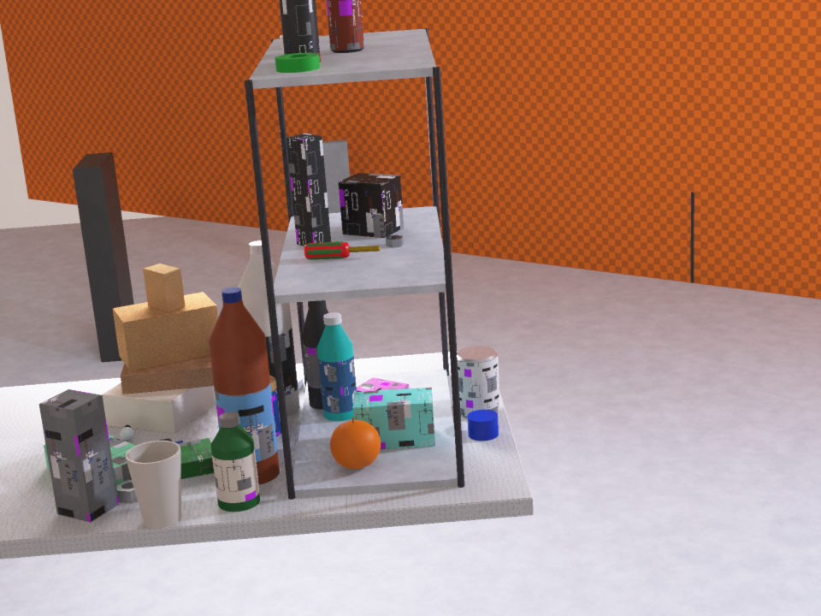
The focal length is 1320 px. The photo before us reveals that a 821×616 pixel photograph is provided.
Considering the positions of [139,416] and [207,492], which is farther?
[139,416]

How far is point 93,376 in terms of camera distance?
4.50 meters

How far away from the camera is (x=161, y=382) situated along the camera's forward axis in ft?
7.64

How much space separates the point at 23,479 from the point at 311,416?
49.1cm

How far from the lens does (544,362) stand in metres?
4.34

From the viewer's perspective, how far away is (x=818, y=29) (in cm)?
447.8

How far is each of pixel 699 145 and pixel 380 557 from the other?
7.700 ft

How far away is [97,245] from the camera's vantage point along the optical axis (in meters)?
4.49

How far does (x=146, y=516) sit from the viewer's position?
196.4 centimetres

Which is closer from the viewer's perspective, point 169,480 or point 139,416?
point 169,480

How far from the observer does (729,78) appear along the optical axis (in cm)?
471.1

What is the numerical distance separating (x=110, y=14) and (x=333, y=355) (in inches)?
182.39

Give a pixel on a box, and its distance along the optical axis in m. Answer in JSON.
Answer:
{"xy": [79, 454], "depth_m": 1.965}

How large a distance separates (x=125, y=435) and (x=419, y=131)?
136.36 inches

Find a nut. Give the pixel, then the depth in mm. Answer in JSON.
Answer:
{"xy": [394, 241], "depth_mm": 2131}

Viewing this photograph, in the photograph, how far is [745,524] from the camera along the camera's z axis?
10.550ft

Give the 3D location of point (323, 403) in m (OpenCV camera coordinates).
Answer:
(-0.150, 0.165, 2.282)

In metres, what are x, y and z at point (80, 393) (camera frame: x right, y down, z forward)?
(-0.500, 0.129, 2.004)

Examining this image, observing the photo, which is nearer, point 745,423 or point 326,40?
point 326,40
